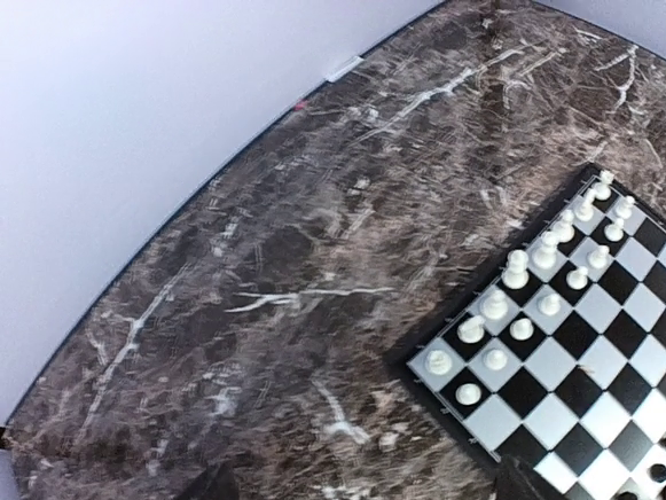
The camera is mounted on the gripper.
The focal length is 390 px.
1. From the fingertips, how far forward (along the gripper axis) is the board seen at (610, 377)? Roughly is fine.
0.14 metres
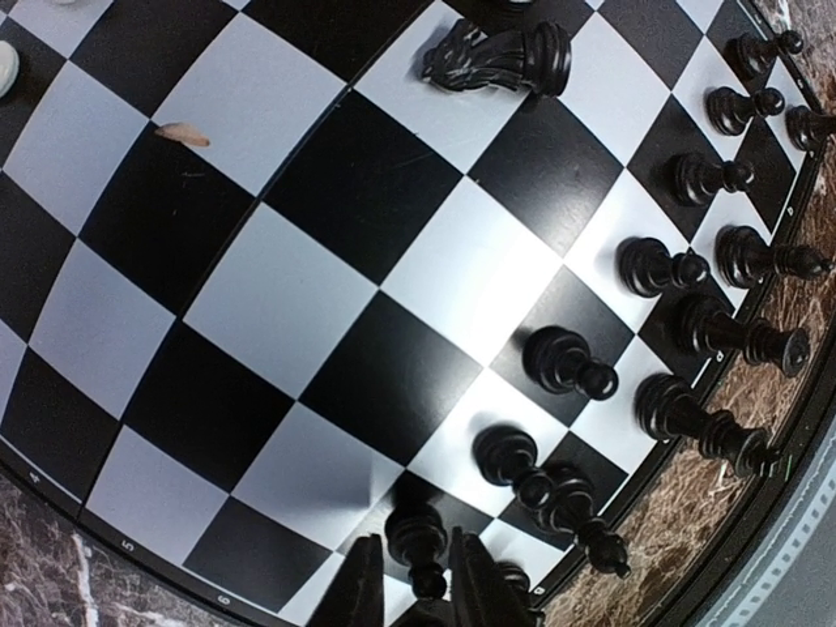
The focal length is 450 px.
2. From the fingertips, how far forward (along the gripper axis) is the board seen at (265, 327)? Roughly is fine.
0.02 metres
